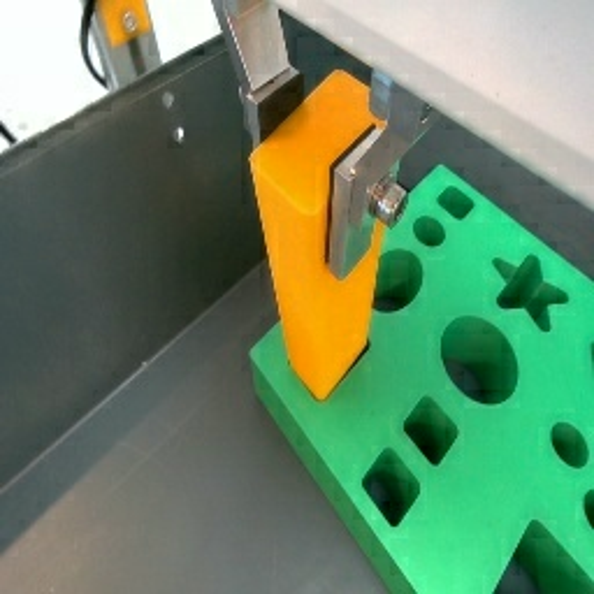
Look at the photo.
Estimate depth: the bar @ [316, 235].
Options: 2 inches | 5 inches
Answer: 5 inches
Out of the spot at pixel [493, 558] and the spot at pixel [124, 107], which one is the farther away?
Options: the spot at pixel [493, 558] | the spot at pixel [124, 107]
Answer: the spot at pixel [124, 107]
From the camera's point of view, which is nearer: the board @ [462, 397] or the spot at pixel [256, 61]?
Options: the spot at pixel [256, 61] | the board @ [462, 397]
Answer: the spot at pixel [256, 61]
